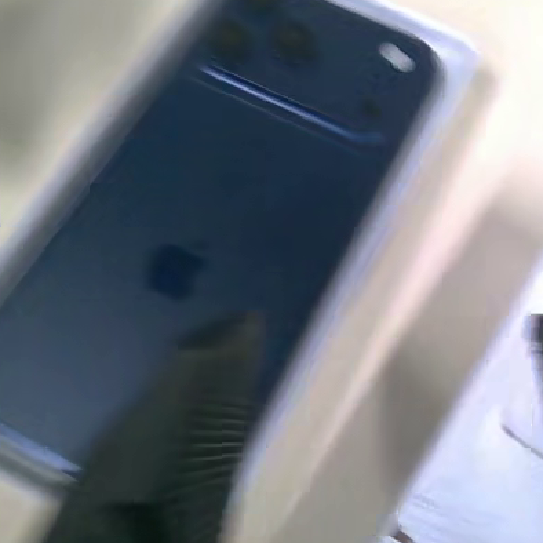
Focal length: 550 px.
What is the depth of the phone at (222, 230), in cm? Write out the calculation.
Physical size ~ 16.2 cm
Edges: (53, 467), (372, 21)
Apparent size = sqrt((372 - 53)**2 + (467 - 21)**2) = 548 px
Distance from the camera = focal length * physical size / apparent size = 550 * 16.2 / 548 = 16.3 cm
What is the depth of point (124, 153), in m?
0.155
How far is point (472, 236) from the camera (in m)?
0.163
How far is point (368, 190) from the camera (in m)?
0.165
